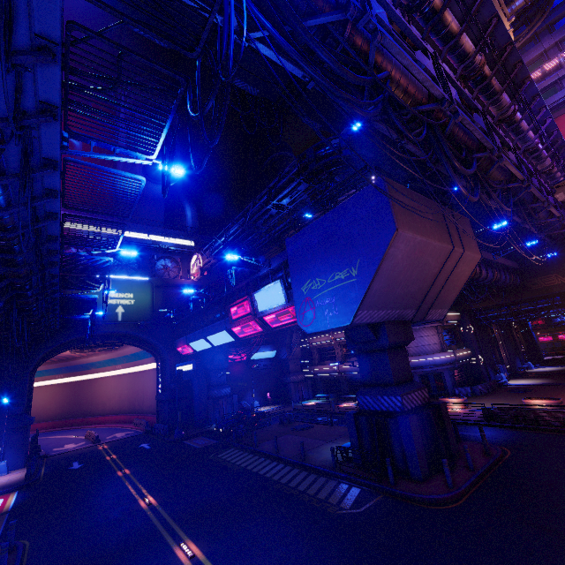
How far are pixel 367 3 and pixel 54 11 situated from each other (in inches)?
298

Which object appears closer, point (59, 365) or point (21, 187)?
point (21, 187)

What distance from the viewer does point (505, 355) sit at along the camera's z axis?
134 ft

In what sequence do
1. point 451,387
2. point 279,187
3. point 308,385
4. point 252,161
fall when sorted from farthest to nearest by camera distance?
point 252,161 > point 308,385 > point 451,387 > point 279,187

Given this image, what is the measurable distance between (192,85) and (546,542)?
80658 mm

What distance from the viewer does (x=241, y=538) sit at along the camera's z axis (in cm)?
1080

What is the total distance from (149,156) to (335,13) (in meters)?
6.12

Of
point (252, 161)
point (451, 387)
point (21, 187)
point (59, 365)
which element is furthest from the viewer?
point (252, 161)

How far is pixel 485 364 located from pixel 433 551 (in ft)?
111

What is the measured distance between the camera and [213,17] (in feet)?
17.4

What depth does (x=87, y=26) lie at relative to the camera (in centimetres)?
5050

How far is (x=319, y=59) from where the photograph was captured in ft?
26.5

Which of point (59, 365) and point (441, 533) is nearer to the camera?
point (441, 533)

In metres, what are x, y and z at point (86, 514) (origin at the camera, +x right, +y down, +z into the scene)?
(-10.13, 12.00, 14.63)

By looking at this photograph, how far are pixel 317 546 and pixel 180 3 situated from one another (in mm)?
15169

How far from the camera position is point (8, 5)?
453 centimetres

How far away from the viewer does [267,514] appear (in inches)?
483

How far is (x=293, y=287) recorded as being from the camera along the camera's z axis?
17297mm

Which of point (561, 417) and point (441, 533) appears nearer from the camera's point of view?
point (441, 533)

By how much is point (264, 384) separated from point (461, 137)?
39499 mm

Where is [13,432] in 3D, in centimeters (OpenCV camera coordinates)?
(-2415, 1344, 2538)

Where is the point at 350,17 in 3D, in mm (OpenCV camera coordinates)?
(1610, -6324, 6734)

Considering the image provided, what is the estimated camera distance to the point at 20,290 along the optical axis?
14.2 m
